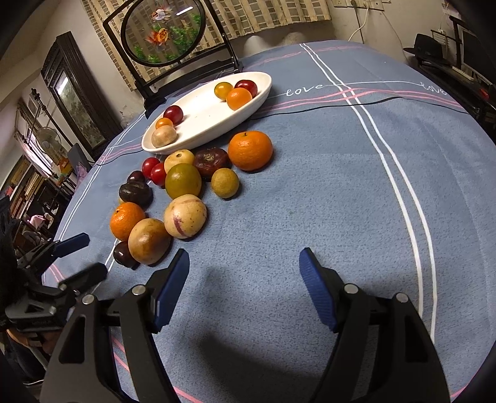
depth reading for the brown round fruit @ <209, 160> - 0.199 m
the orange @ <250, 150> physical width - 0.044 m
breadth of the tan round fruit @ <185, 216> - 0.035 m
